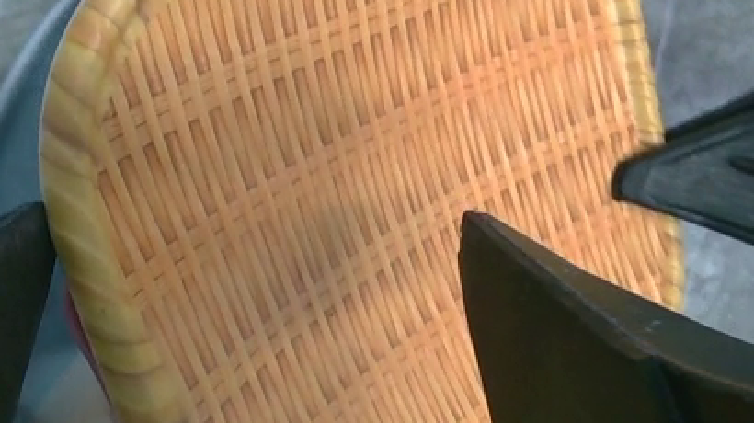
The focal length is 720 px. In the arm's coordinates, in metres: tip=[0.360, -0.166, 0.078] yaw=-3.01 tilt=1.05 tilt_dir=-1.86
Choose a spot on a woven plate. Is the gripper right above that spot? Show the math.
Woven plate: at (326, 65)
Going straight down, the gripper lands at: (202, 216)
Error right in the picture: about 0.036 m
Error up in the picture: about 0.039 m
Picture right, in the arm's axes = (cos(yaw), sin(yaw)) = (cos(-3.01), sin(-3.01)) = (-0.991, -0.131)
Picture up, in the arm's axes = (-sin(yaw), cos(yaw)) = (0.131, -0.991)
Move = error right * picture right + error up * picture up = 0.036 * (-0.991, -0.131) + 0.039 * (0.131, -0.991) = (-0.031, -0.043) m
New position = tip + move = (0.360, -0.166) + (-0.031, -0.043) = (0.329, -0.209) m
Length of the move = sqrt((-0.031)^2 + (-0.043)^2) = 0.053 m
Lined up (within 0.02 m)? 0.053 >= 0.02, so no
